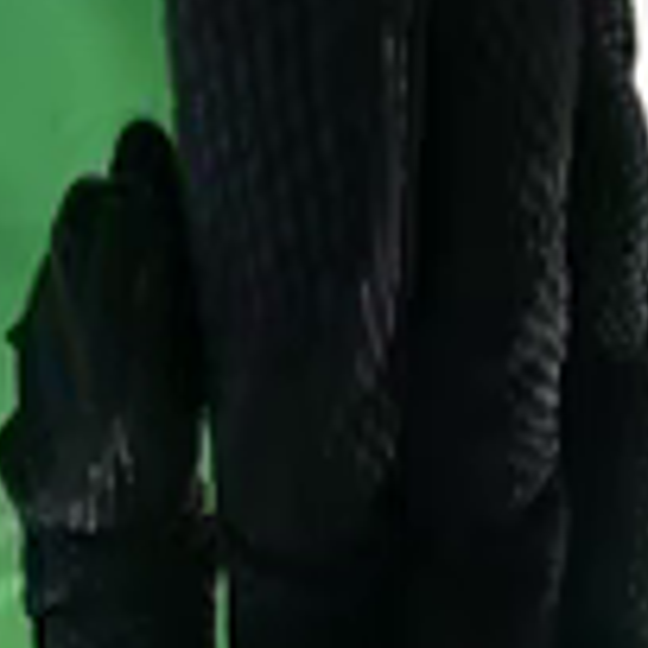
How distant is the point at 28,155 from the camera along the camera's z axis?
1160 millimetres

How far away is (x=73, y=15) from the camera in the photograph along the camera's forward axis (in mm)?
1183

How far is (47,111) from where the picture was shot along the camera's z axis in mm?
1171

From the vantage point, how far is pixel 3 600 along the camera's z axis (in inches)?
45.21

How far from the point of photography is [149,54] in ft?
4.04
